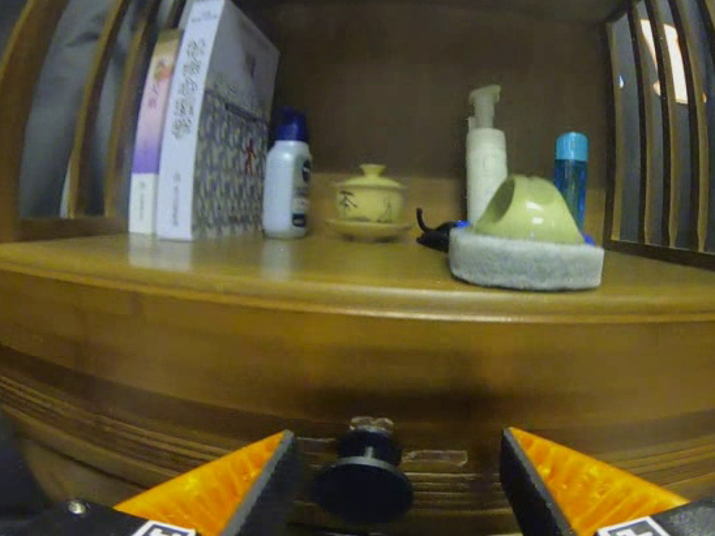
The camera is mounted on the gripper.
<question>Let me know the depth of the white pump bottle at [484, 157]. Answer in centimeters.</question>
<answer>41.8 cm</answer>
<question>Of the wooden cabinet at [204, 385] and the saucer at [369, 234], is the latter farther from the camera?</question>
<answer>yes</answer>
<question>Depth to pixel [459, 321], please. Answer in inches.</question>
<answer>6.5 in</answer>
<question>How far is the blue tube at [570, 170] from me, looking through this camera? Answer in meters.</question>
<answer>0.392 m</answer>
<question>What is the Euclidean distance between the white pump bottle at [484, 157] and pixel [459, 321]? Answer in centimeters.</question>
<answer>31.1 cm</answer>
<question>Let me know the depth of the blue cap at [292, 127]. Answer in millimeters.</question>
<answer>391 mm</answer>
